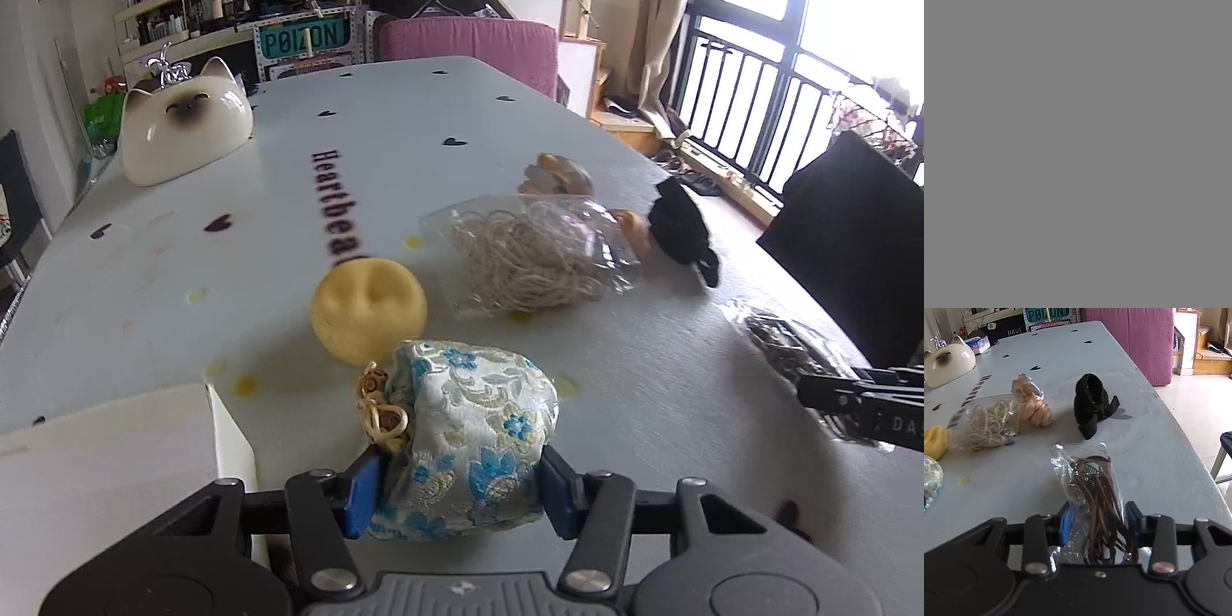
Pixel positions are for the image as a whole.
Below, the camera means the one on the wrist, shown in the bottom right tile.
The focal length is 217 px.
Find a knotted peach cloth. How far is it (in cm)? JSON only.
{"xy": [1036, 411], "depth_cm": 25.8}
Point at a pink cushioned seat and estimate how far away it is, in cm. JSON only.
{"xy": [1132, 338], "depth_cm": 154.7}
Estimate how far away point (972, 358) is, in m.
0.524
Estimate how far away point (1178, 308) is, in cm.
155.1
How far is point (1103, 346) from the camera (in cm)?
53.1
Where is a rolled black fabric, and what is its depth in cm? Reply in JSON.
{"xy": [1093, 402], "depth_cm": 25.8}
